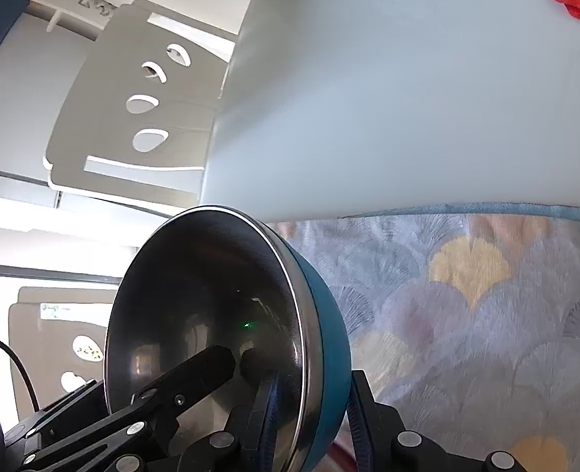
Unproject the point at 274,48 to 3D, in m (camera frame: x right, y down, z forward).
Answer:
(-0.022, -0.237, 0.340)

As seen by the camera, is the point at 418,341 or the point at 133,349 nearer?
the point at 133,349

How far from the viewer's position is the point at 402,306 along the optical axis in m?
0.196

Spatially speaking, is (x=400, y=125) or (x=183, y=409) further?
(x=400, y=125)

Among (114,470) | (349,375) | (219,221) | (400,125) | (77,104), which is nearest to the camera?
(114,470)

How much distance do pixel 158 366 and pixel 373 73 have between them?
289 millimetres

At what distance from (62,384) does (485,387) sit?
1.748ft

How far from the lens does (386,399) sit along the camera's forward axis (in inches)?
7.28

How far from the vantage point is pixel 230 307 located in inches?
6.07

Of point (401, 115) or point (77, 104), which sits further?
point (77, 104)

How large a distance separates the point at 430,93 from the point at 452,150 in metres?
0.061

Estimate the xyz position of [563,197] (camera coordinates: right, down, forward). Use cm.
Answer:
(18.7, -4.0, 15.5)

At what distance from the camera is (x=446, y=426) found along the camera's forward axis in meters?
0.159

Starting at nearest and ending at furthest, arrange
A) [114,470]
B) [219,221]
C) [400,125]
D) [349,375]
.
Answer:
[114,470]
[349,375]
[219,221]
[400,125]

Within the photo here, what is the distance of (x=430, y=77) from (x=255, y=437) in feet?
0.934

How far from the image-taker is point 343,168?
0.249 meters

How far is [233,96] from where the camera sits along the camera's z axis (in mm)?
351

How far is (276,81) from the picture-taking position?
0.319 meters

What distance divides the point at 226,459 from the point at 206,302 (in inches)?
3.86

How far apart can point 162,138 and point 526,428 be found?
51.2 cm

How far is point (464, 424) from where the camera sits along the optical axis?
0.502 ft

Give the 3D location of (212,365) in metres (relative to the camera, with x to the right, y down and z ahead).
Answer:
(-0.036, 0.057, 0.129)

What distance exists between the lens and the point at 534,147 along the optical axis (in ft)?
0.569
